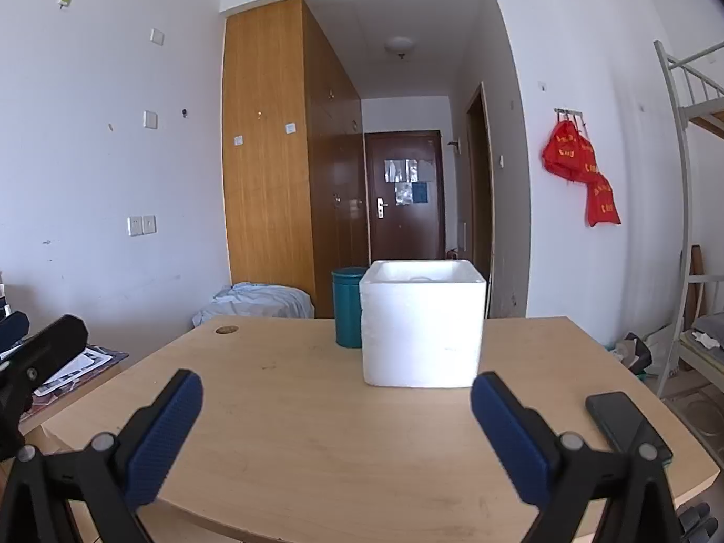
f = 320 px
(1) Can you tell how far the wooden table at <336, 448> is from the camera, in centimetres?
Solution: About 33.1 cm
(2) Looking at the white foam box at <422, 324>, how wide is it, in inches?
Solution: About 6.7 in
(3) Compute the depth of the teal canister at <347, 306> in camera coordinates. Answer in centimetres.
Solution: About 59.4 cm
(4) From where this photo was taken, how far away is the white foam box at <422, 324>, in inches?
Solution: About 16.5 in
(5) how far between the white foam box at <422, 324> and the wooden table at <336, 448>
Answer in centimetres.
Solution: About 19.6 cm
